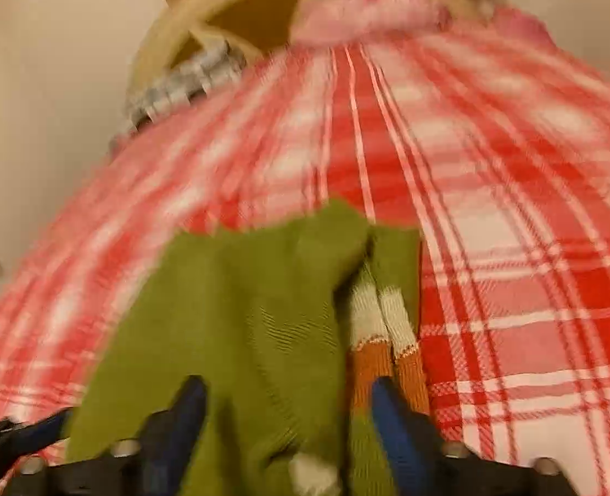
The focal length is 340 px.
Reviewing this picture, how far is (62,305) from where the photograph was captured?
1.269 feet

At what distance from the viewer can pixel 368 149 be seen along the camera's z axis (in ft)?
1.193

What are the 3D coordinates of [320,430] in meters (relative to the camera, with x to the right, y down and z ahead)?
(0.007, 0.074, 0.123)

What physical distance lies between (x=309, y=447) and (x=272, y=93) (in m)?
0.806

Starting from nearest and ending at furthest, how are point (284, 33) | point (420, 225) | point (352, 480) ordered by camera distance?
point (352, 480), point (420, 225), point (284, 33)

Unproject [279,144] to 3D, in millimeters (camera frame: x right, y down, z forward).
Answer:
(-35, -150, 473)

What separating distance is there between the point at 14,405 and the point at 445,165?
22.12 inches

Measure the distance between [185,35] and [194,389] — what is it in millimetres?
1814

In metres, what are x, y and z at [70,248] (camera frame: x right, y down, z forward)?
(-0.461, -0.015, 0.554)

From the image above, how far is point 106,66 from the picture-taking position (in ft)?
4.905

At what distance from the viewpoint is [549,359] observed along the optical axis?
0.136 m

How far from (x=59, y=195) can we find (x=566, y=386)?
2.312 m

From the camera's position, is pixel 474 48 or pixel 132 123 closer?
pixel 474 48

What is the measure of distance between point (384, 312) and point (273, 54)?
1.635 meters

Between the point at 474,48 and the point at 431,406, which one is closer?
the point at 431,406

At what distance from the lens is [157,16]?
135.5cm

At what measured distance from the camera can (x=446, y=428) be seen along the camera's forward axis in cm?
13.4

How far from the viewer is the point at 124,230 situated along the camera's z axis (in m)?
0.471

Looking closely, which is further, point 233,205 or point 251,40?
point 251,40

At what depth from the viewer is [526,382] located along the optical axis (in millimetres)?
134

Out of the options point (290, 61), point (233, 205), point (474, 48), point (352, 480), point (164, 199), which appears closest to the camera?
point (352, 480)

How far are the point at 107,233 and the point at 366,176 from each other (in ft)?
1.418

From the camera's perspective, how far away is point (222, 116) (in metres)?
0.784
